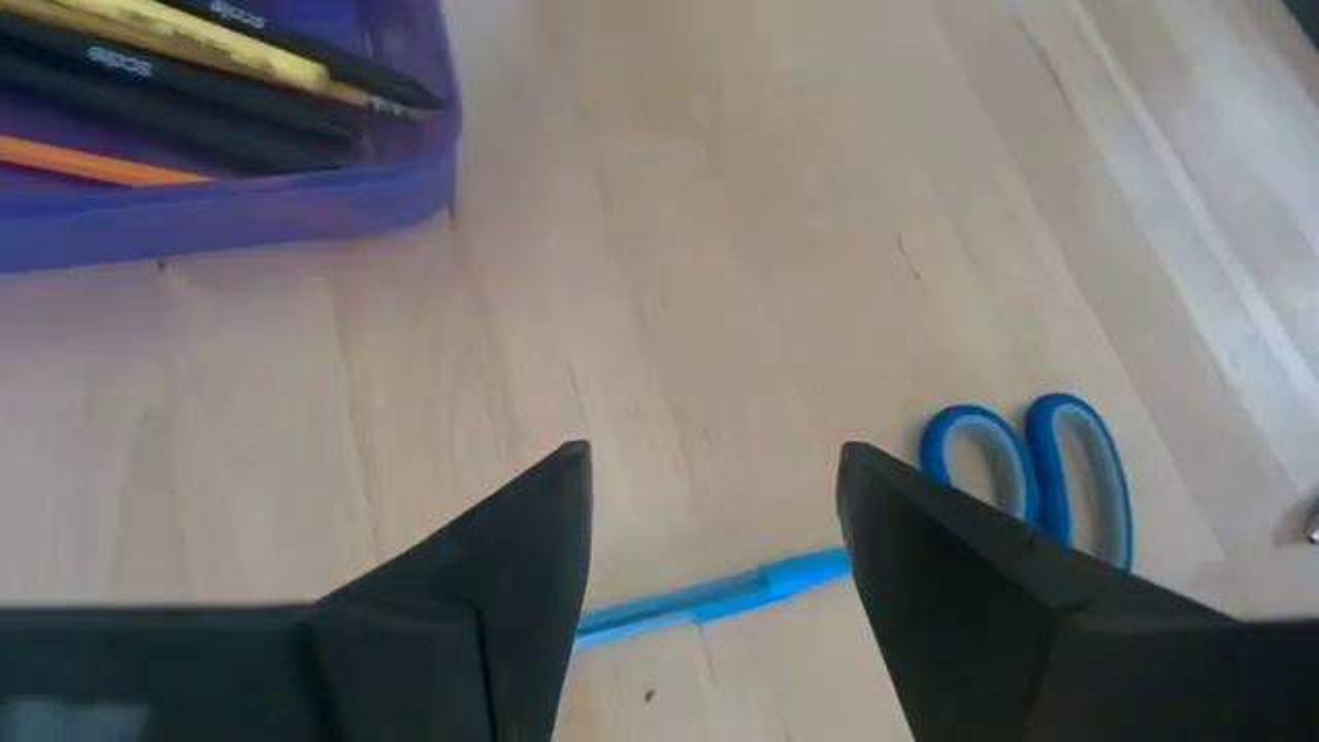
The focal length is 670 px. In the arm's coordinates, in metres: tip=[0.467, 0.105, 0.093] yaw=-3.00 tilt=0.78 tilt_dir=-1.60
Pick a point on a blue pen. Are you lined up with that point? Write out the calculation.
Blue pen: pixel (701, 598)
Spot straight below the gripper: (636, 562)
Gap right in the image ≈ 0.020 m
Gap up in the image ≈ -0.010 m
Image right, in the arm's axes = (cos(yaw), sin(yaw)) = (cos(-3.00), sin(-3.00)) = (-0.990, -0.141)
Image up, in the arm's axes = (-sin(yaw), cos(yaw)) = (0.141, -0.990)
Move = gap right × image right + gap up × image up = 0.020 × (-0.990, -0.141) + (-0.010) × (0.141, -0.990) = (-0.021, 0.007) m
New position = tip + move = (0.467, 0.105) + (-0.021, 0.007) = (0.446, 0.112) m
Distance to move = √((-0.021)² + 0.007²) = 0.022 m
Lined up (within 0.02 m)? 0.022 ≥ 0.02, so no
